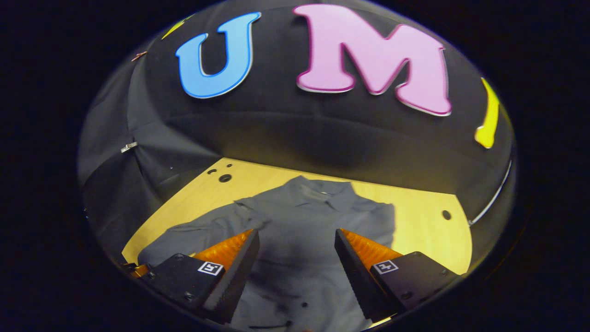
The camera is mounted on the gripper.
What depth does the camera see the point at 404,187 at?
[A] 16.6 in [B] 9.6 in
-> [A] 16.6 in
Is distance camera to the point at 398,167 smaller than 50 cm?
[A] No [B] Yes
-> [B] Yes
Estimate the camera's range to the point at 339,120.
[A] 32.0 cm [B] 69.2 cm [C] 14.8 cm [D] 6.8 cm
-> [A] 32.0 cm
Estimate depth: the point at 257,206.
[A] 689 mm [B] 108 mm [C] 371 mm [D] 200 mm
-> [C] 371 mm
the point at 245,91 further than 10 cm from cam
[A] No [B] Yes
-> [B] Yes
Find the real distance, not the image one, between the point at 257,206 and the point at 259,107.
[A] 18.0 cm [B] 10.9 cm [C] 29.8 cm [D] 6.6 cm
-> [C] 29.8 cm
